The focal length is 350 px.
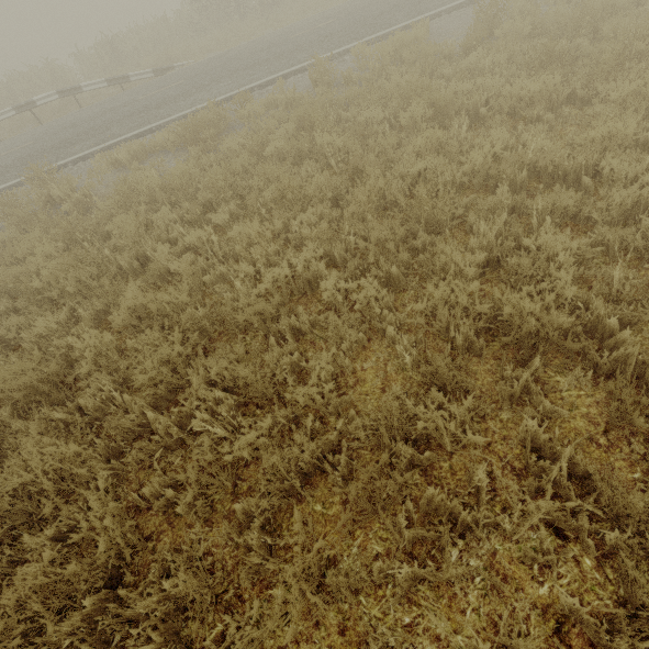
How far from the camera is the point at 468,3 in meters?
10.2

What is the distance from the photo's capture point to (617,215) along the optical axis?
3.65 m

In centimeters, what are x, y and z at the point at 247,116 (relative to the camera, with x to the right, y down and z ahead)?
(-173, -465, 791)

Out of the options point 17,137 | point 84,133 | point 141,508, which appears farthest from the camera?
point 17,137

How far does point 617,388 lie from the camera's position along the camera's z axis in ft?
7.97

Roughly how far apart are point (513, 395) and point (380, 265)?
1839mm

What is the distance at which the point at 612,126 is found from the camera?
3.96 meters

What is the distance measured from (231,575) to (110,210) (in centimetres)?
667

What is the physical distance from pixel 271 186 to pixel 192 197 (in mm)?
1901

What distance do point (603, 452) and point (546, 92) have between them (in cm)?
545

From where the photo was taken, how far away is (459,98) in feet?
20.2

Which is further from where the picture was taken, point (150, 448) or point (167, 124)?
point (167, 124)

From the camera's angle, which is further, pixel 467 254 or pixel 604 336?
pixel 467 254

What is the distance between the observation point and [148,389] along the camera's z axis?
3.52 m

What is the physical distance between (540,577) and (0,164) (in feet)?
55.6

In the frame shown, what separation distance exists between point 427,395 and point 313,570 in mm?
1390

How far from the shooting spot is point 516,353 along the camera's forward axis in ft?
9.53

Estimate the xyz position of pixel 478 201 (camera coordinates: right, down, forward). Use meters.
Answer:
(1.87, -1.49, 4.28)

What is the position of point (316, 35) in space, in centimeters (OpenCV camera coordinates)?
(-26, -964, 1179)

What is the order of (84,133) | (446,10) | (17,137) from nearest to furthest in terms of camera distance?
(446,10), (84,133), (17,137)

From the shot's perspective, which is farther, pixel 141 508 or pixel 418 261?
pixel 418 261

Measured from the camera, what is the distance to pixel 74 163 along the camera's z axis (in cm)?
1023
